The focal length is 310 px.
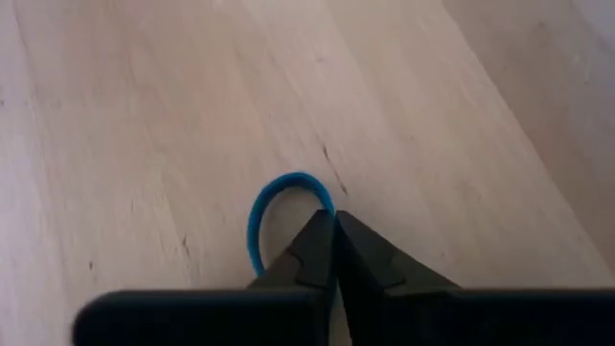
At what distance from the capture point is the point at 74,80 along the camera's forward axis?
14.1cm

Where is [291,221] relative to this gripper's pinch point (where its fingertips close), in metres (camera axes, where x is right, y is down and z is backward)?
(-0.016, 0.000, -0.008)

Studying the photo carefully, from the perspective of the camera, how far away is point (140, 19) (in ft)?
0.480

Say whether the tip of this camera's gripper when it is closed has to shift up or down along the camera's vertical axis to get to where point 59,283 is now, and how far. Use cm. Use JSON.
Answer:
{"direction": "down", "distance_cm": 2.4}

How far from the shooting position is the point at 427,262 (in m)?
0.111

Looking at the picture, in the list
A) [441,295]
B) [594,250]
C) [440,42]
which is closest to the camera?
[441,295]

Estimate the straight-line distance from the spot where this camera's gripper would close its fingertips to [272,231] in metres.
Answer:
0.025

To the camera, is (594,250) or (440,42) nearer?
(594,250)

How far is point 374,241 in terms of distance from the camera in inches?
3.14

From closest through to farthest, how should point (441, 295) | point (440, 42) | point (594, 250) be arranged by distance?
point (441, 295) < point (594, 250) < point (440, 42)

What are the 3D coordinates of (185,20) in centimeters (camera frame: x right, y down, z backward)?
(-5.6, -7.0, -14.4)

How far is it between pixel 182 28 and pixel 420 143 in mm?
118

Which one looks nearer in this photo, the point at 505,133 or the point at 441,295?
the point at 441,295

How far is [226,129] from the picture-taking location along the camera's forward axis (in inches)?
5.10

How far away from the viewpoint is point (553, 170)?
0.115 meters

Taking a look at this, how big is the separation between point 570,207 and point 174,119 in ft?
0.515

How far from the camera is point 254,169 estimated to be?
0.124m

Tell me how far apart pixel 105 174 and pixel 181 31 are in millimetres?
72

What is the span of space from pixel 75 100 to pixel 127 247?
0.072 metres

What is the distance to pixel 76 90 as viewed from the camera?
14.0 cm

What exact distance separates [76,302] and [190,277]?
46 millimetres

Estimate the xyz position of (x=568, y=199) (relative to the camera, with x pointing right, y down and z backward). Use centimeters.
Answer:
(9.6, 1.0, -11.2)

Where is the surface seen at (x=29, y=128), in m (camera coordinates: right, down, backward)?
(-0.122, -0.019, -0.137)

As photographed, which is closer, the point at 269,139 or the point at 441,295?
the point at 441,295

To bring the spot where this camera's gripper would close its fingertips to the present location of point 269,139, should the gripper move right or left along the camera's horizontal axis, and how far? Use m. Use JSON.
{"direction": "left", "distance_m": 0.025}

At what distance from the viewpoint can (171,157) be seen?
0.128m

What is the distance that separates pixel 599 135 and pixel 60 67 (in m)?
0.229
